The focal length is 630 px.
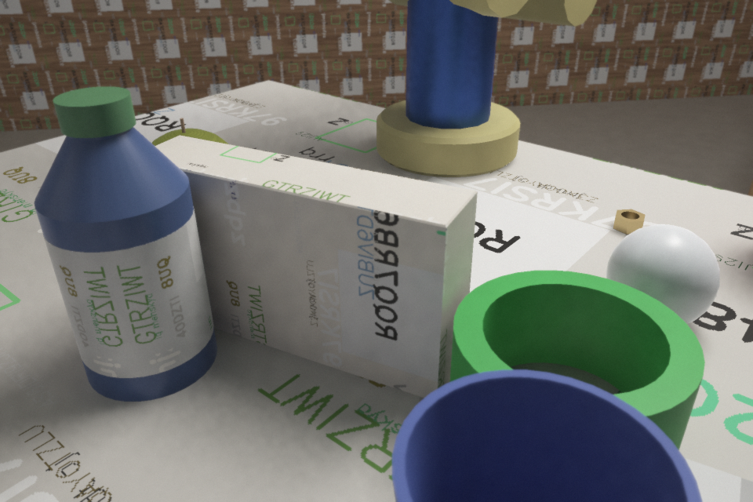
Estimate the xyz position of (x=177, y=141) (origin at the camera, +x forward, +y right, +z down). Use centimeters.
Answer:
(34.1, -10.8, -6.0)

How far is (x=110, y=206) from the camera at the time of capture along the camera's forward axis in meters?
0.256

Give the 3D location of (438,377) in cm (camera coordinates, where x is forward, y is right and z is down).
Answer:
(29.1, 2.9, 5.9)

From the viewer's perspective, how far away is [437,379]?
0.958 feet

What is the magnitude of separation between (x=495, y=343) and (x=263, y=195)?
0.430 feet

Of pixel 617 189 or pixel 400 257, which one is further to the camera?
pixel 617 189

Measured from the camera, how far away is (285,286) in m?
0.310

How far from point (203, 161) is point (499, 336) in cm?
17.1

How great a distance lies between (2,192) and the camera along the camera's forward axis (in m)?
0.516

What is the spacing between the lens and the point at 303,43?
2.815m

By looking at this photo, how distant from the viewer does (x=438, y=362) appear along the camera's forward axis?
0.942 ft

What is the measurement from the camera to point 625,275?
33.0 cm

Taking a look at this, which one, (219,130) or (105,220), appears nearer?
(105,220)

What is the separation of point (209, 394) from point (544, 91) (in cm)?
304.1

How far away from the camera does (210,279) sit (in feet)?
1.096

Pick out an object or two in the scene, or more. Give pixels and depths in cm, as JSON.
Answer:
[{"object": "nut", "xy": [628, 220], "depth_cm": 44.1}, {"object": "ball", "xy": [668, 268], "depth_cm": 31.6}]

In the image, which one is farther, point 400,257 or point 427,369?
point 427,369

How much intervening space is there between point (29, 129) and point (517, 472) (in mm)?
3167
